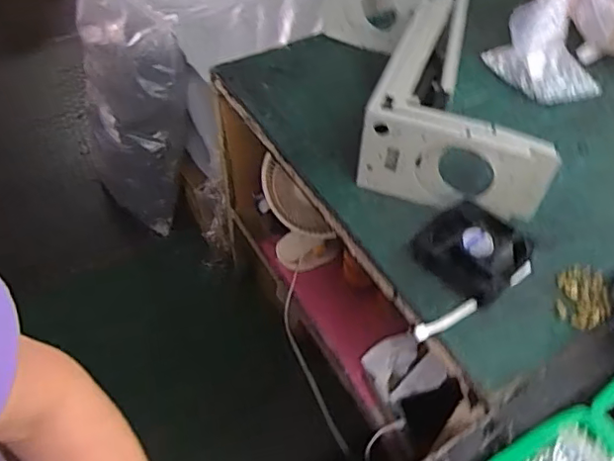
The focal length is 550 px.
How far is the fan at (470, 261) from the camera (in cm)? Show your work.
Edges: (430, 220), (516, 283)
Actual size ~ 14.9 cm
Apparent size = sqrt((516 - 430)**2 + (283 - 220)**2) = 107 px
Depth = focal length * actual size / apparent size = 550 * 14.9 / 107 = 76.6 cm
